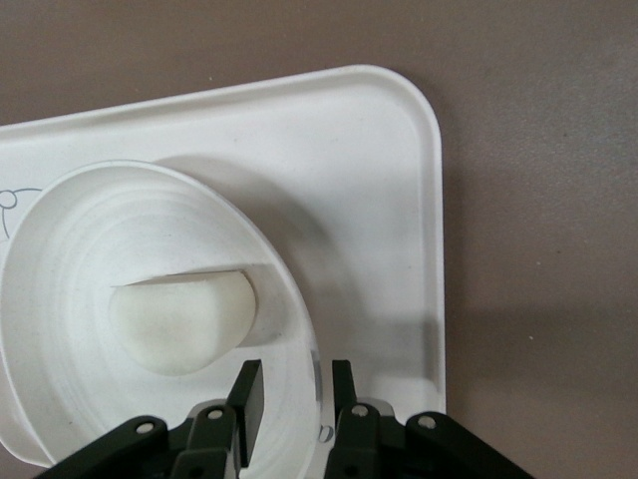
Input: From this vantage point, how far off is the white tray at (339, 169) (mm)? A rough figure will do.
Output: 172
